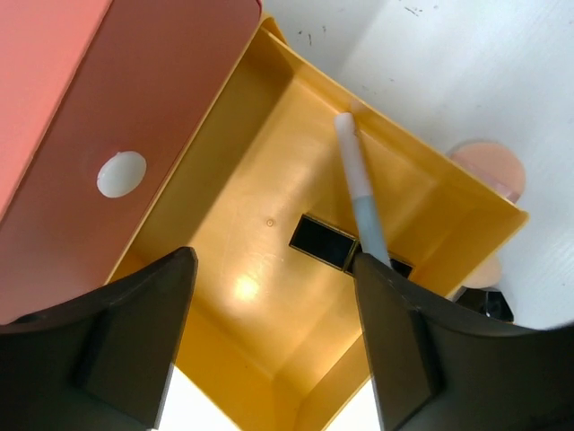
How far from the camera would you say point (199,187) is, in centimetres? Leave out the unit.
24.8

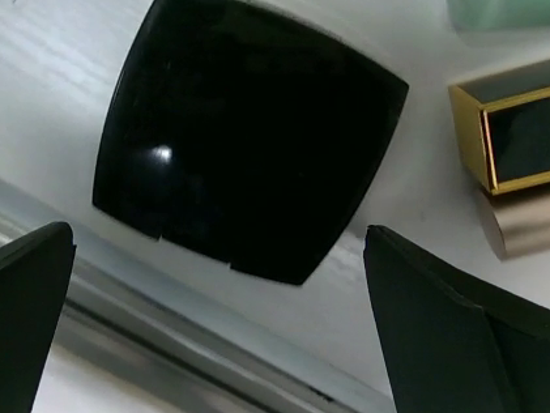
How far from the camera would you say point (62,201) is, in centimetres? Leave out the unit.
15.5

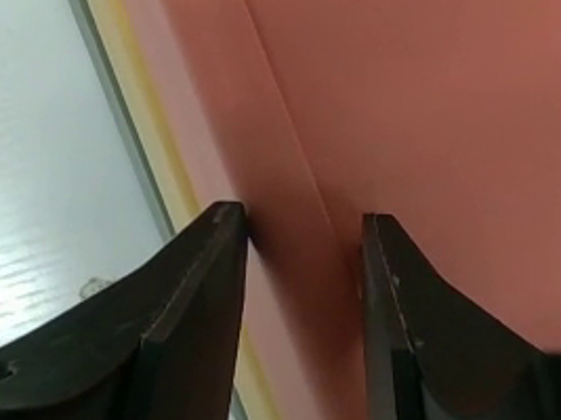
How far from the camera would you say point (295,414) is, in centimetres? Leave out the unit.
16.9

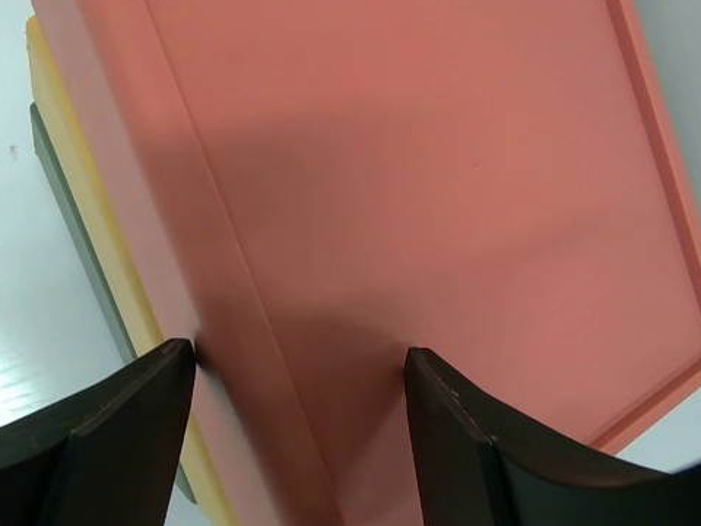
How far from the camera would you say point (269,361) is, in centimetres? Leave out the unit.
12.4

